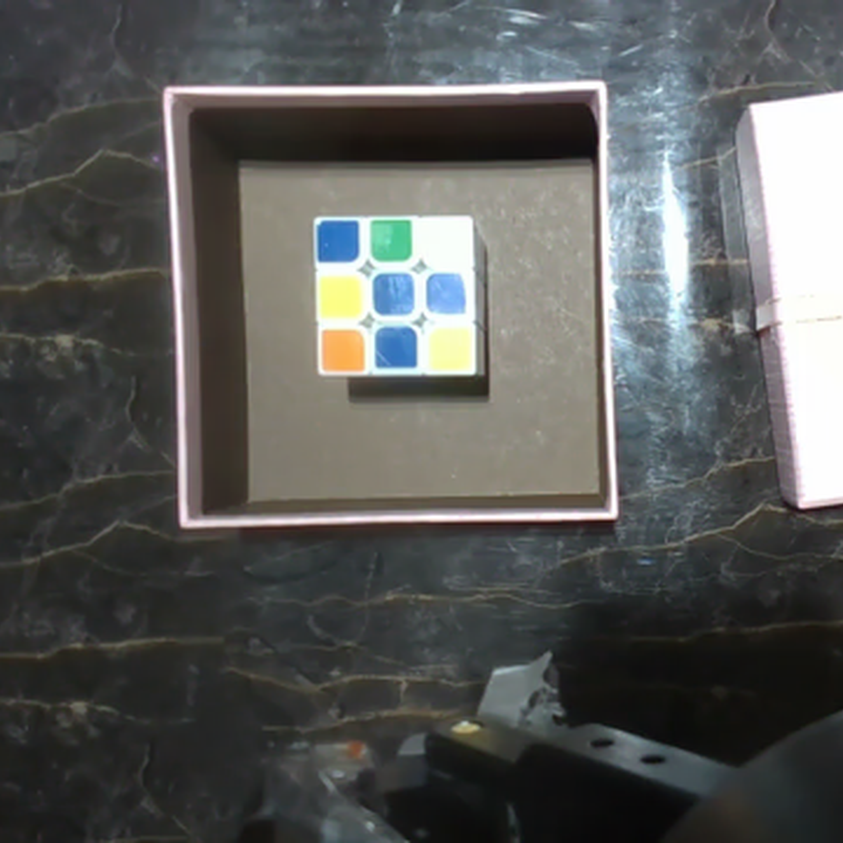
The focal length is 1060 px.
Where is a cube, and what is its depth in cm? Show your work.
Pixel: (399, 265)
Opposite edges: (317, 296), (483, 296)
Apparent size = 483 - 317 = 166 px
Real size ~ 5.7 cm
Distance = focal length * real size / apparent size = 1060 * 5.7 / 166 = 36.4 cm
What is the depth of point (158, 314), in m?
0.425
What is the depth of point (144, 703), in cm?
42.7
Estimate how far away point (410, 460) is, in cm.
42.3
